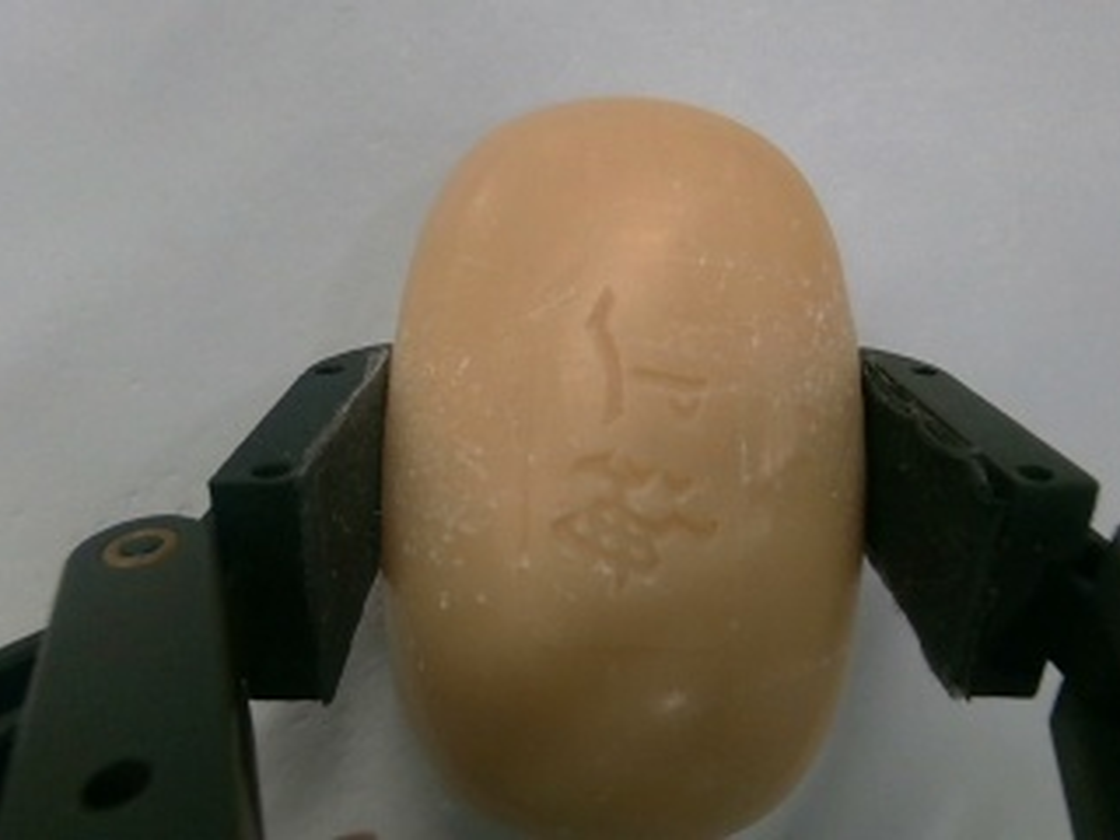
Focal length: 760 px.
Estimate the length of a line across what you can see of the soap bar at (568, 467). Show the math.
Real span ≈ 5.7 cm
Edge pixels: (386, 467), (859, 467)
Span in the image = 859 - 386 = 473 px
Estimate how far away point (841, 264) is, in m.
0.12
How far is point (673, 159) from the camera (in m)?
0.09
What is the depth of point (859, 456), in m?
0.10
